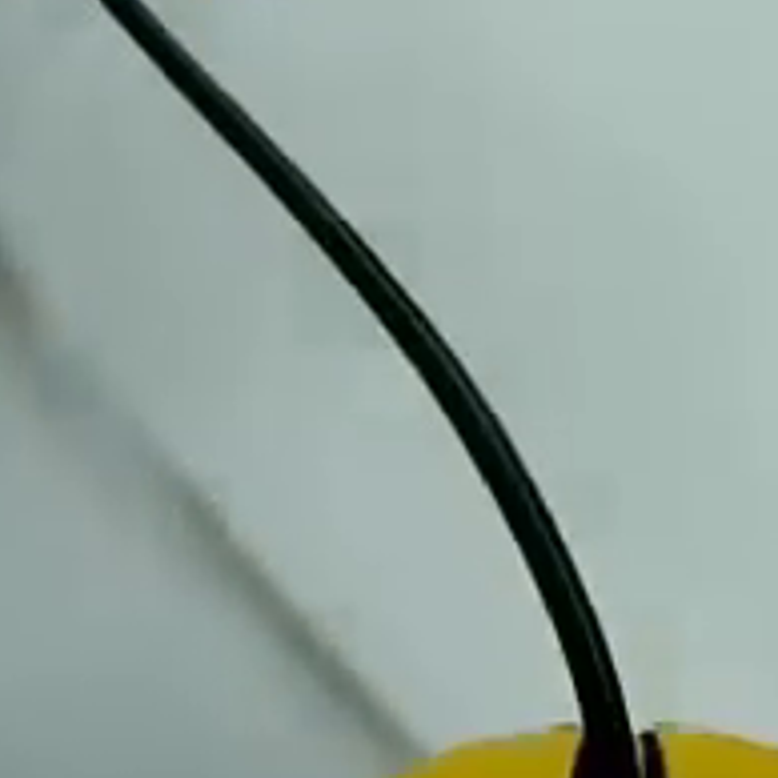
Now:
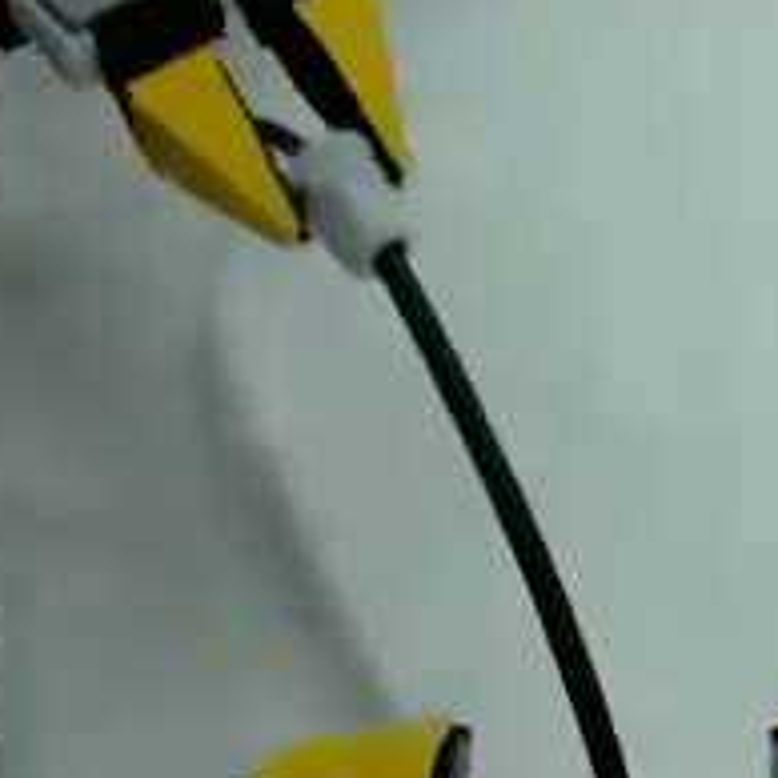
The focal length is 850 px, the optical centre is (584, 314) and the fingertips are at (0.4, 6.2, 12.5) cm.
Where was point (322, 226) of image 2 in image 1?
out of view
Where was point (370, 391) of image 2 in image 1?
[115, 170]
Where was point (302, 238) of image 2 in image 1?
out of view
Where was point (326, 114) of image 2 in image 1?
out of view
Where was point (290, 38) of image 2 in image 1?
out of view
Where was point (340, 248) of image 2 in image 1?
out of view
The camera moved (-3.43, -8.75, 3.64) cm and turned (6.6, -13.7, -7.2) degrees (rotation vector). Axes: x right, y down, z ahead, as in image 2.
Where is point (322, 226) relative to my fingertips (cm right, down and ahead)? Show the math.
Same point in image 1: out of view, so can't triangulate
Estimated depth ≈ 17.6 cm
Right of the camera ≈ -5.6 cm
Down from the camera ≈ -1.9 cm
Offset = (right, down, depth) − fingertips = (-5.6, -1.9, 17.6) − (0.4, 6.2, 12.5) = (-6.0, -8.1, 5.1) cm
Between the fingers? no
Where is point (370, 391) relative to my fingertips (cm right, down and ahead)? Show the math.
Same point in image 1: (115, 170)
Lens distortion: too large to triangulate
Estimated depth ≈ 29.6 cm
Right of the camera = (x − centre x) × depth ÷ focal length = (370 − 584) × 29.6 ÷ 850 = -7.5 cm
Down from the camera = (y − centre y) × depth ÷ focal length = (391 − 314) × 29.6 ÷ 850 = 2.7 cm
Offset = (right, down, depth) − fingertips = (-7.5, 2.7, 29.6) − (0.4, 6.2, 12.5) = (-7.9, -3.5, 17.1) cm
Between the fingers? no
